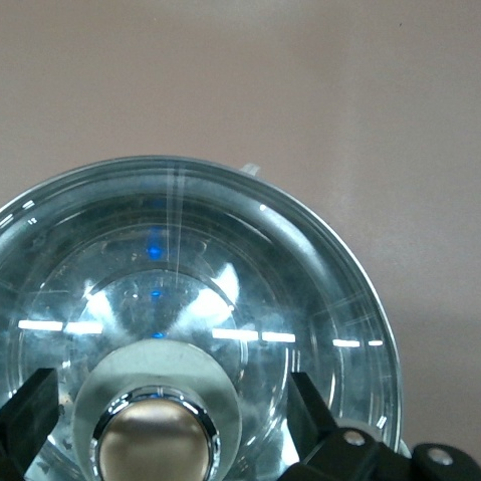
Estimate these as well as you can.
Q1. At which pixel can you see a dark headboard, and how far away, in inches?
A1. I don't see the dark headboard anywhere in the frame.

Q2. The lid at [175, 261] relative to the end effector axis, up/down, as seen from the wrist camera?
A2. up by 2.0 inches

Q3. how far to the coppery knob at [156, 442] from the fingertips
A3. 1.3 inches

